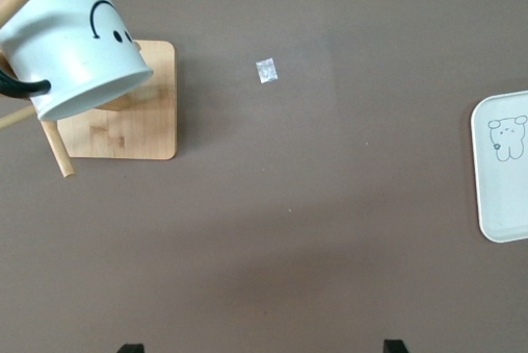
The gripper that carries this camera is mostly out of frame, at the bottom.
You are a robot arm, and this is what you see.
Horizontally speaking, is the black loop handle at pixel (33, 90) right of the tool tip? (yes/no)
no

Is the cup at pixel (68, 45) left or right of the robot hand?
left

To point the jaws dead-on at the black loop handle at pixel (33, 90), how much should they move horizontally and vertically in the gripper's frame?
16.1 centimeters to the left, 12.4 centimeters up

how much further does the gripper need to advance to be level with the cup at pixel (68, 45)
11.6 centimeters

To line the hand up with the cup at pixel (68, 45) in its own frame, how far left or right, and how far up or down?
14.0 centimeters to the left, 15.5 centimeters up

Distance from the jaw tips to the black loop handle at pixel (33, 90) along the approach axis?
11.1 centimeters

